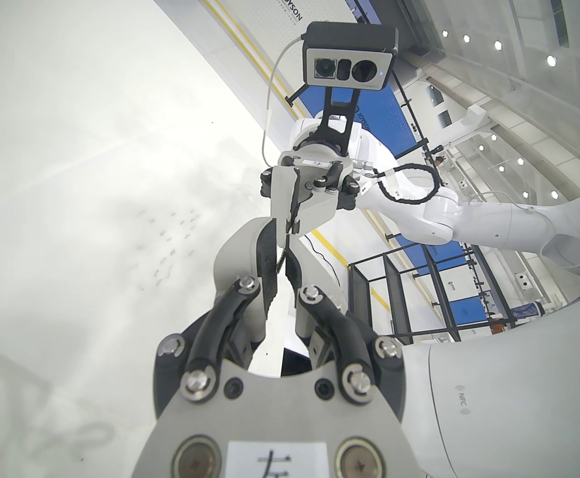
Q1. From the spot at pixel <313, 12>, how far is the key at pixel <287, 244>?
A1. ~288.0 centimetres

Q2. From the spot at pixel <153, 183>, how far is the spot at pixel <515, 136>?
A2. ~607.7 centimetres

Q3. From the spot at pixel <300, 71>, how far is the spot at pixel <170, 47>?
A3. ~261.6 centimetres

